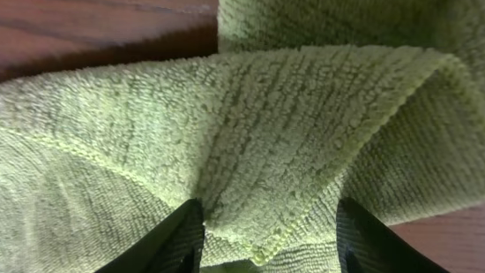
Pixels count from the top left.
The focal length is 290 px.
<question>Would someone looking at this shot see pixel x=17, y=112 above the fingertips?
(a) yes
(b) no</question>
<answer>(a) yes</answer>
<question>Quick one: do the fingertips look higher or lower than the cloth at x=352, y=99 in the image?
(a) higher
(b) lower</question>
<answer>(b) lower</answer>
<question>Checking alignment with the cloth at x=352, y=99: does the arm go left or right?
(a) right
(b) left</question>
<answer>(a) right</answer>
